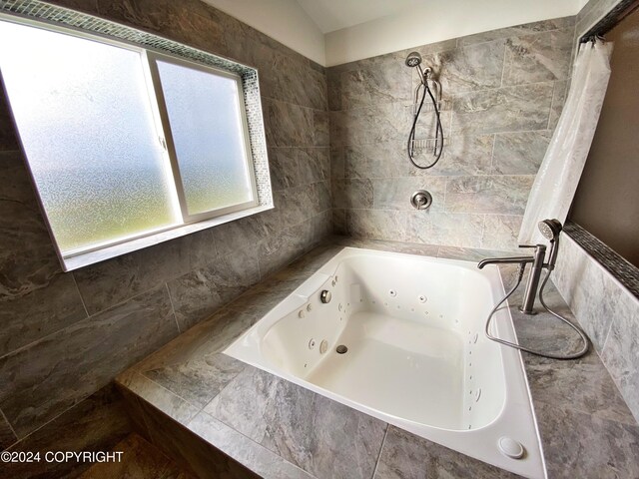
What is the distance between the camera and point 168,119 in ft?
4.21

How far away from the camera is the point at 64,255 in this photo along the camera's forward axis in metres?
1.00

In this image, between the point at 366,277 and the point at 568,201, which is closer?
the point at 568,201

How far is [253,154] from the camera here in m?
1.77

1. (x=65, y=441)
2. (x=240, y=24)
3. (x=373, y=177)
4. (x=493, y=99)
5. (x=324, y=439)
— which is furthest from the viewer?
(x=373, y=177)

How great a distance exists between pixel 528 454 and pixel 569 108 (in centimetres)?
172

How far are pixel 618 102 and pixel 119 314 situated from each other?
2531mm

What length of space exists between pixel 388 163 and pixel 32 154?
2074 mm

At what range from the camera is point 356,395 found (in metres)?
1.46

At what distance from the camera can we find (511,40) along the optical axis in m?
1.68

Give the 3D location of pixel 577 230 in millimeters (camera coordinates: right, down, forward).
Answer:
(1477, -54, 1520)

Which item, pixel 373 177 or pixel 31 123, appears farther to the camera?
pixel 373 177

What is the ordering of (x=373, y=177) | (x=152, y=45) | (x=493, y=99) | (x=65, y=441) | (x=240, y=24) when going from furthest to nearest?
(x=373, y=177), (x=493, y=99), (x=240, y=24), (x=152, y=45), (x=65, y=441)

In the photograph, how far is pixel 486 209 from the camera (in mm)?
2014

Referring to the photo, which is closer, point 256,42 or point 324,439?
point 324,439

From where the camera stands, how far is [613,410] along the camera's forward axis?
2.64ft

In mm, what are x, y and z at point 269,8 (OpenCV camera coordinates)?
(-306, -1400, 1609)

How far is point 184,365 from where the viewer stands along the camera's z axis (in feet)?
3.68

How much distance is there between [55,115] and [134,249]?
54cm

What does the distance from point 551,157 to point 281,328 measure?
186cm

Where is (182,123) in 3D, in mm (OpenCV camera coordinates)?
(-705, -597, 1363)

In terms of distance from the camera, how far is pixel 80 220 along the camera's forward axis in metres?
1.04

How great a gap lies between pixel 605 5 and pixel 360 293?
6.77 ft
